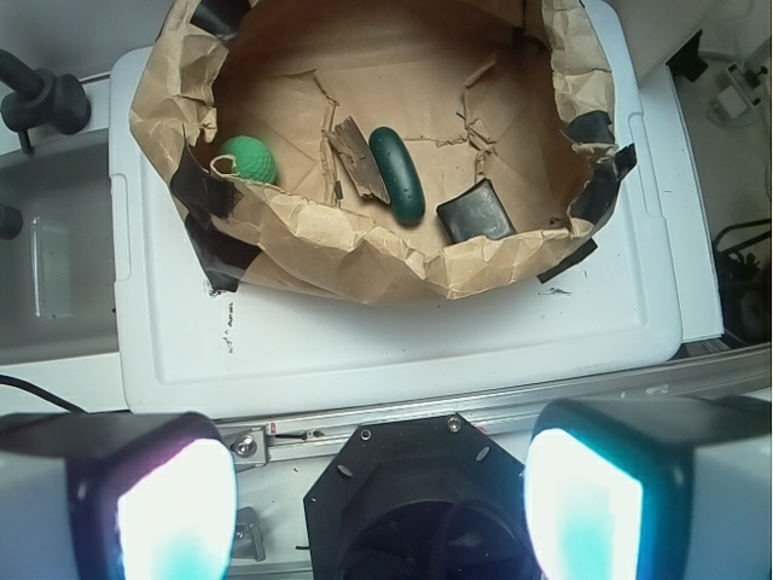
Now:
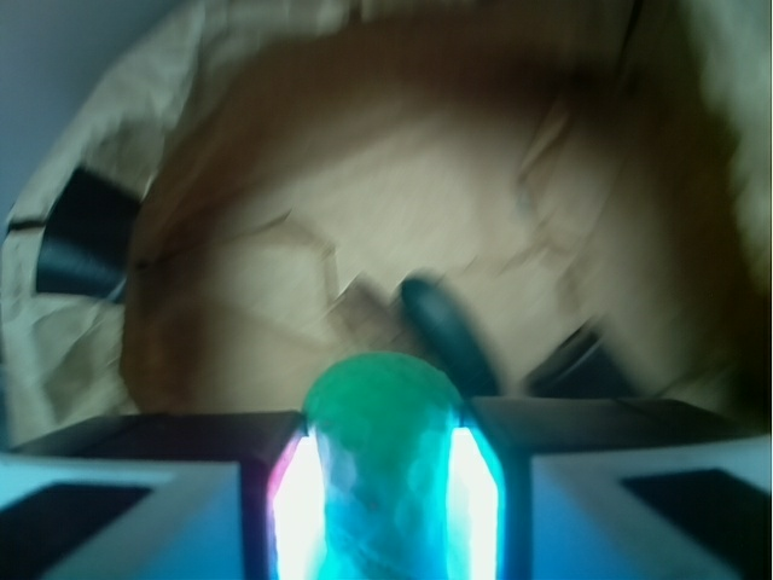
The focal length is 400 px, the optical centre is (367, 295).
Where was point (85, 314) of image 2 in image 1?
[203, 44]
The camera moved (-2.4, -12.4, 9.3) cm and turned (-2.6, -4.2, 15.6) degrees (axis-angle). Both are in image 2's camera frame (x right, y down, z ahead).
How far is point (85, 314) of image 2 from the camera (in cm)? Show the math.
Match in image 1: (203, 44)
Lens distortion: too large to triangulate
Estimated depth ≈ 11.4 cm
